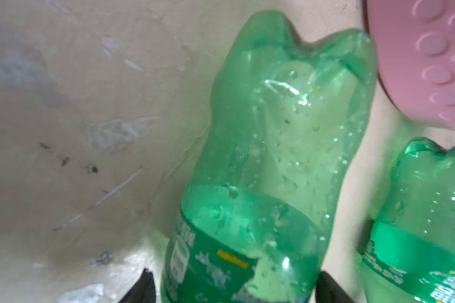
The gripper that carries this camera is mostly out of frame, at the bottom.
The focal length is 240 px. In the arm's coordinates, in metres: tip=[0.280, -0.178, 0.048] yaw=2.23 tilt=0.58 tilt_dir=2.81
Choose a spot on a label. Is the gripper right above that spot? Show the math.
Label: pixel (208, 272)
Going straight down, the gripper lands at: (232, 283)
Offset right in the picture ≈ -0.015 m
Offset up in the picture ≈ 0.017 m
Picture right, in the arm's axes = (cos(yaw), sin(yaw)) = (cos(2.23), sin(2.23)) = (-0.612, 0.790)
Picture up, in the arm's axes = (-sin(yaw), cos(yaw)) = (-0.790, -0.612)
Move = offset right · picture right + offset up · picture up = -0.015 · (-0.612, 0.790) + 0.017 · (-0.790, -0.612) = (-0.004, -0.022) m
New position = tip + move = (0.280, -0.178) + (-0.004, -0.022) = (0.276, -0.200) m
Length of the move = √((-0.004)² + (-0.022)²) = 0.022 m
Lined up (within 0.02 m)? 0.022 ≥ 0.02, so no
